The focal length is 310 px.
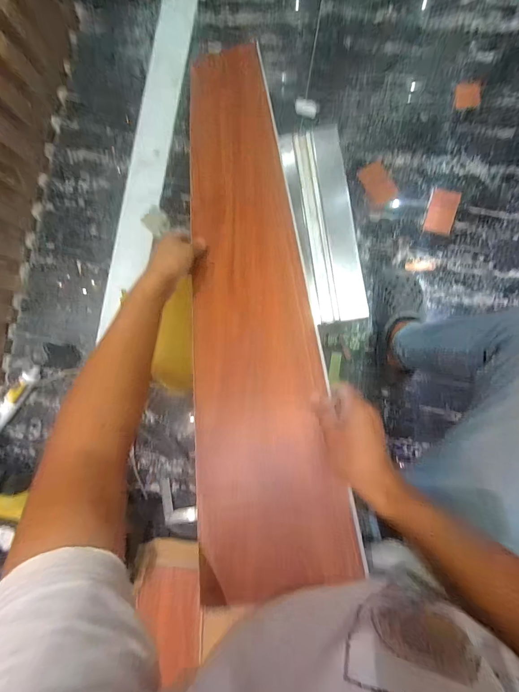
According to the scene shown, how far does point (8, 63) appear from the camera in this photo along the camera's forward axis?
78.4cm

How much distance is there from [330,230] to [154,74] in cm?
79.0

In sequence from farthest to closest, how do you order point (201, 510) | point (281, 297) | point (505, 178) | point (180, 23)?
point (180, 23) > point (505, 178) > point (281, 297) > point (201, 510)

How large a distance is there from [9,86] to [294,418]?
1114 mm

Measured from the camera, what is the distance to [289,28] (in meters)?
0.870

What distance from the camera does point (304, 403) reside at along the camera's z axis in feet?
1.301

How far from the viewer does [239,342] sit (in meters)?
0.451

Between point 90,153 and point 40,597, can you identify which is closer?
point 40,597

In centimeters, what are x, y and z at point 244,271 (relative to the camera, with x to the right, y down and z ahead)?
(-2.5, -12.2, 50.2)

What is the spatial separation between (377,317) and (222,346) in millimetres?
524

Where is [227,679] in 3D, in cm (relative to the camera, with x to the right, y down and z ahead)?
(-2.1, 21.8, 20.1)

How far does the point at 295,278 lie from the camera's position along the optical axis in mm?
472

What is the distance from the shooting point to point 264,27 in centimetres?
87.5

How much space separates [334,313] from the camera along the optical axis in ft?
1.917

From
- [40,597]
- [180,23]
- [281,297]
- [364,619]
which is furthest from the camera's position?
[180,23]

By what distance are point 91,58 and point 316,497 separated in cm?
131.4

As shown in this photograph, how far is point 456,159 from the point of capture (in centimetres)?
80.9

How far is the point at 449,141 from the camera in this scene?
81.5 centimetres

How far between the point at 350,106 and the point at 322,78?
11.3 cm

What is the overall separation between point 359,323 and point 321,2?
91.1 centimetres

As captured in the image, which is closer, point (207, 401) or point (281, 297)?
point (207, 401)

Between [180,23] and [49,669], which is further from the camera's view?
[180,23]

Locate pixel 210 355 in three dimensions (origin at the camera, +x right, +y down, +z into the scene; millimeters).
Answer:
(-71, 14, 446)
